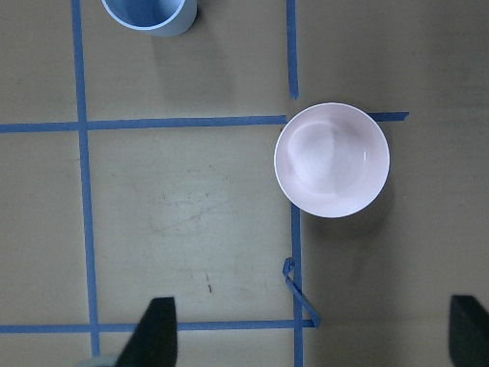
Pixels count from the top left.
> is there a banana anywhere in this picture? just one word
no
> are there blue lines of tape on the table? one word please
yes
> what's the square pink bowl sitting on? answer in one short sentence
the pink bowl is actually round, and it's sitting on a surface marked with blue lines.
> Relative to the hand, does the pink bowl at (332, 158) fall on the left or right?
right
